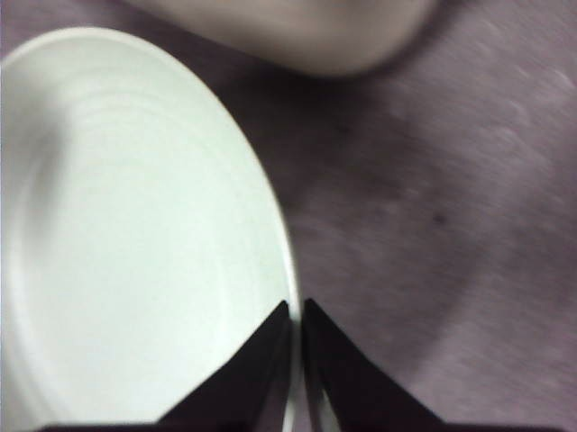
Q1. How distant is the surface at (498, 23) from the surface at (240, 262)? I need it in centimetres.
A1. 16.5

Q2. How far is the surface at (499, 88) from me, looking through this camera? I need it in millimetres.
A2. 189

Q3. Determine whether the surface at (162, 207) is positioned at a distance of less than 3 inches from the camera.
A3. No

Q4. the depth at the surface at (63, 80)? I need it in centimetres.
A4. 15.7

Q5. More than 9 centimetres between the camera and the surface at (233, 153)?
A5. Yes

